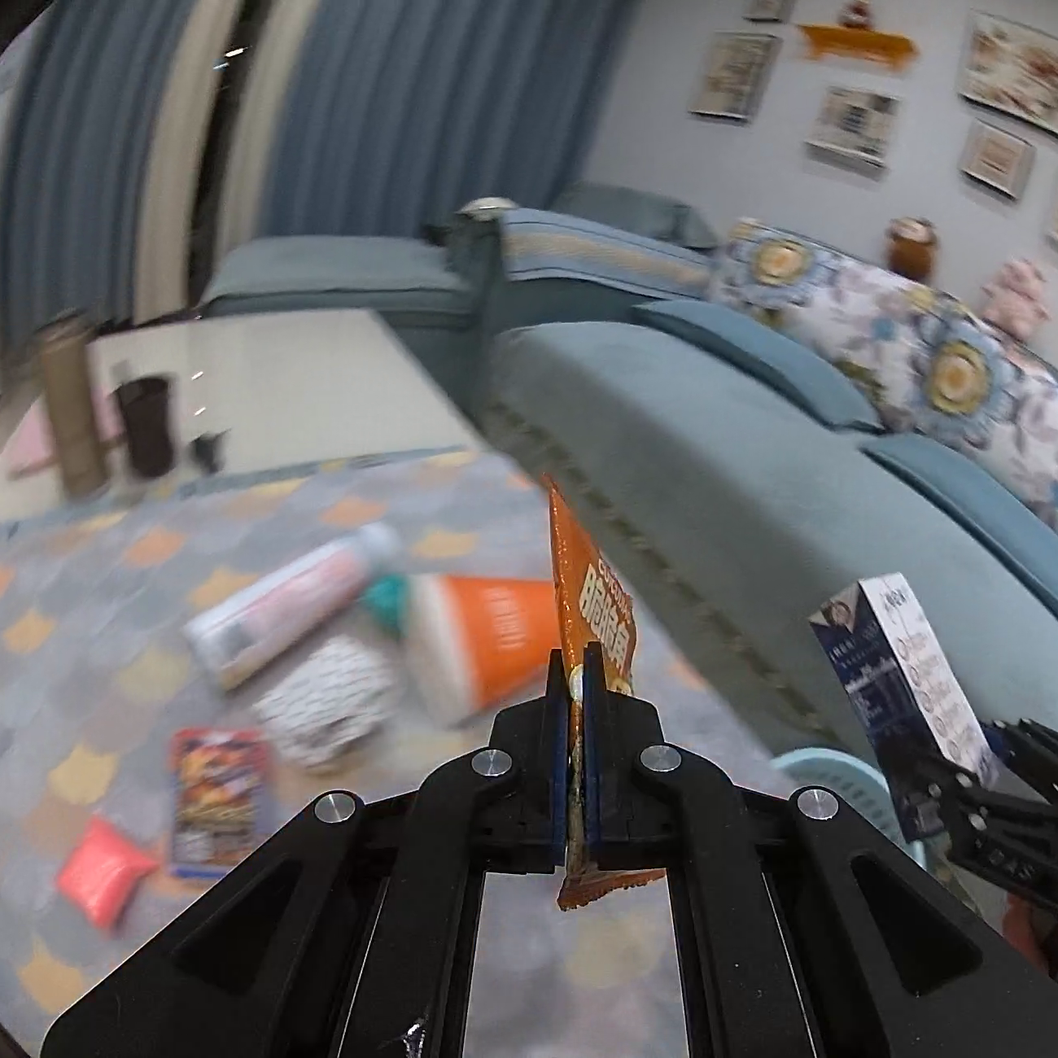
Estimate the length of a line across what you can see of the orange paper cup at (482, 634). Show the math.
Physical size ≈ 8.4 cm
Edge pixels: (478, 710), (485, 578)
Size in pixels = √((485 − 478)² + (710 − 578)²) = 132 px
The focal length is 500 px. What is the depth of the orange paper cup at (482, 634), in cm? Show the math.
Depth = focal length × physical size ÷ size in pixels = 500 × 8.4 ÷ 132 = 31.8 cm
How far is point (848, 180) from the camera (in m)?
1.106
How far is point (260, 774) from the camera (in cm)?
20.9
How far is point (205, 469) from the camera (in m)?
0.411
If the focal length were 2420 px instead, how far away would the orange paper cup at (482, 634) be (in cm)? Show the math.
Depth = focal length × physical size ÷ size in pixels = 2420 × 8.4 ÷ 132 = 154.0 cm
